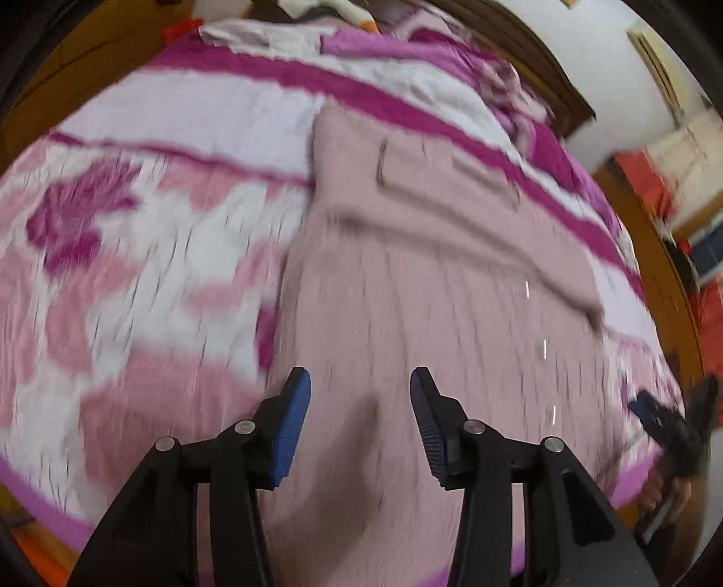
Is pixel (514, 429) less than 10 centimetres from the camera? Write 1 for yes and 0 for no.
0
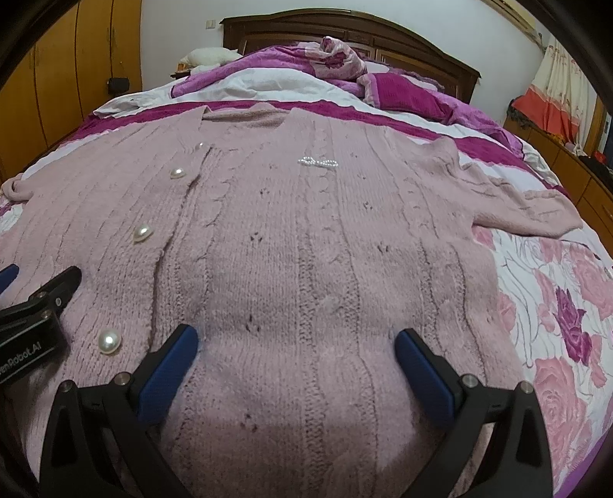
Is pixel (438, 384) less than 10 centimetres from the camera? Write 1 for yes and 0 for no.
1
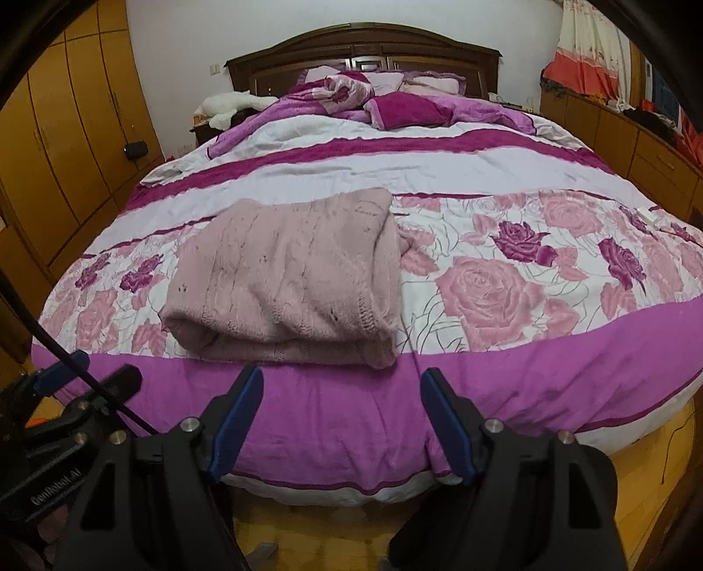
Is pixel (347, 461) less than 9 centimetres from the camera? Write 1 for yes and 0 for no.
0
